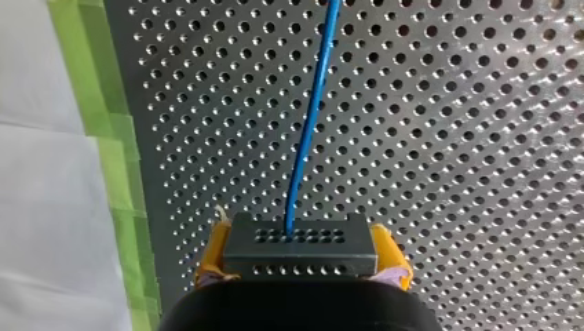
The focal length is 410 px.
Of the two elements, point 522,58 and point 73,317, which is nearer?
point 522,58

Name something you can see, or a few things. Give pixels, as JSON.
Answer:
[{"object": "dark perforated connector", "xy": [299, 253]}, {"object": "blue cable", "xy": [309, 124]}]

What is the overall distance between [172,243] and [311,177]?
7.01 inches

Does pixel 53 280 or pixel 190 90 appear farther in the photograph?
pixel 53 280

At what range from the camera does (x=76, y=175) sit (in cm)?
42.6

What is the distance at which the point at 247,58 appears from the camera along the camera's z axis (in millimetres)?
335

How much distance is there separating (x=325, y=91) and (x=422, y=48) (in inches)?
3.12

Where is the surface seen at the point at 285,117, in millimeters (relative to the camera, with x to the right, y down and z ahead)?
(-7, -51, 356)

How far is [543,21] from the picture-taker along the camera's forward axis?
28.8 centimetres

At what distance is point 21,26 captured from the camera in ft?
1.16

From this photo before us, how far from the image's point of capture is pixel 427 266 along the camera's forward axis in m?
0.41

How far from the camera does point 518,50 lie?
30.0 cm

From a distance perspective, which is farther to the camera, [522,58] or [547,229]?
[547,229]

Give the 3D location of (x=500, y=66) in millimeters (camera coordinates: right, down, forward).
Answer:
(153, -81, 308)

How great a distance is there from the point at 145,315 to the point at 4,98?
0.29 m

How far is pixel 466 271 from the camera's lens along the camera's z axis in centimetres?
40.7

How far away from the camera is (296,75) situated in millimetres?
335

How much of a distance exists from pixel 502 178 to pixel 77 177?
0.40m
